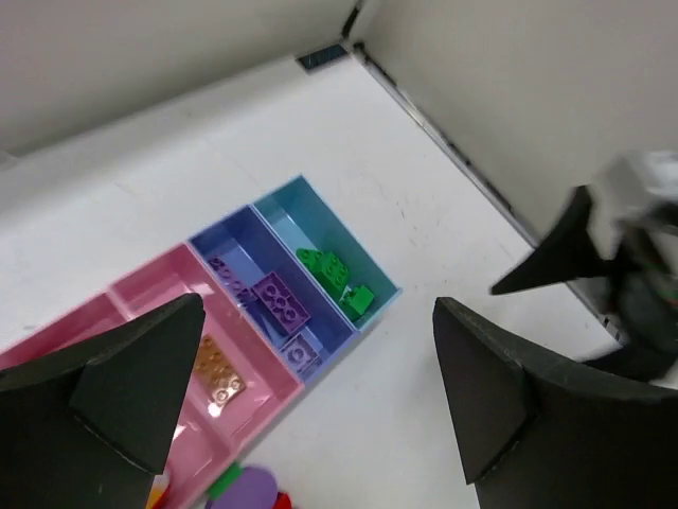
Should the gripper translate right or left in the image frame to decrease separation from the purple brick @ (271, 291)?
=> left
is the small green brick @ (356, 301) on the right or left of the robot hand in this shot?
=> right
